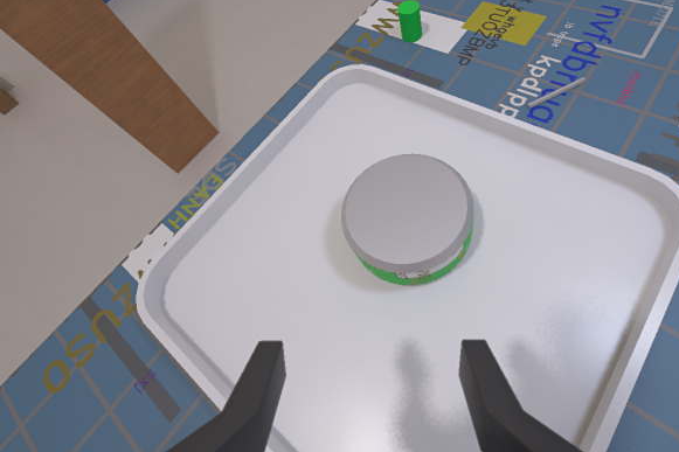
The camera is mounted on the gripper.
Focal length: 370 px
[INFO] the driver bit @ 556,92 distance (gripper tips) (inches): 10
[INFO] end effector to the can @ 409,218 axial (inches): 4
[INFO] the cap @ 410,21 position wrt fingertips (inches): right: 1, then up: 5, then forward: 11
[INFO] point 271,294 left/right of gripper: left
